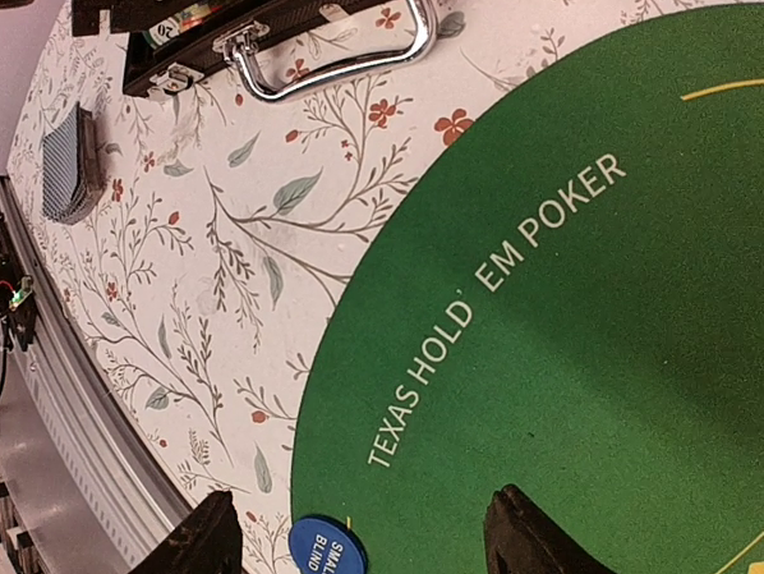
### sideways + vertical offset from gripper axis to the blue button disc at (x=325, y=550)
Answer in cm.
1.8 cm to the left, then 12.3 cm down.

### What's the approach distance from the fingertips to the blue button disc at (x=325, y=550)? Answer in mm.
About 61 mm.

